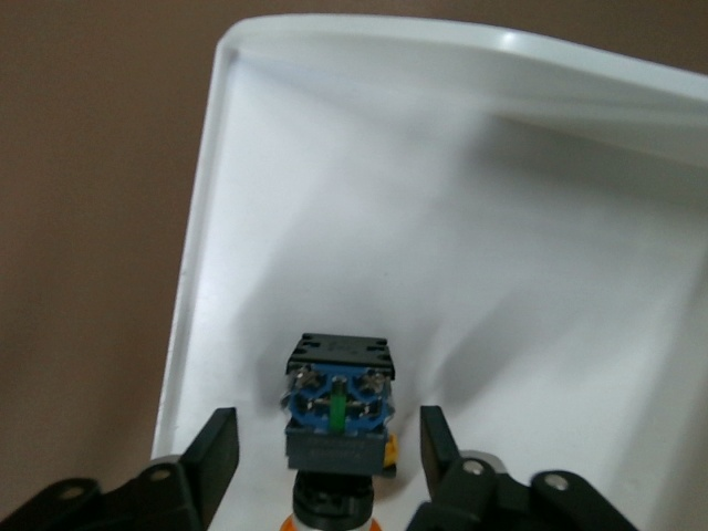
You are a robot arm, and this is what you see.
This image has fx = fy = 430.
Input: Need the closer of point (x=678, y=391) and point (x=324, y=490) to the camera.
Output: point (x=324, y=490)
